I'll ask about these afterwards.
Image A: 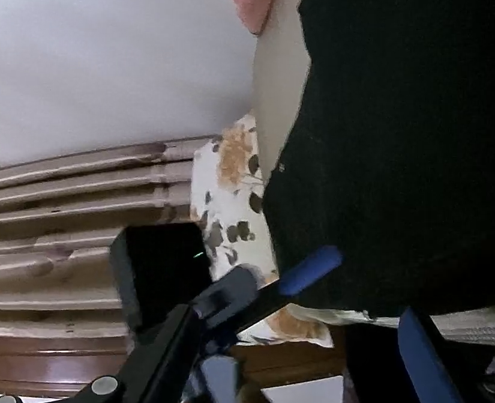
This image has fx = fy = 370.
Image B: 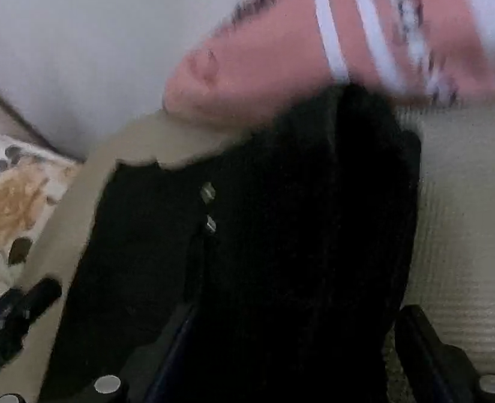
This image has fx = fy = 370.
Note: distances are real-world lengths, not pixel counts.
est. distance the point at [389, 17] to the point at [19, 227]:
22 inches.
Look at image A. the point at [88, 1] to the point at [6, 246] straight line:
41 inches.
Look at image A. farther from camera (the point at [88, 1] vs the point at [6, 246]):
The point at [6, 246].
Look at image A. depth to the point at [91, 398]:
3 inches.
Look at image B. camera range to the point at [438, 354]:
3 inches.
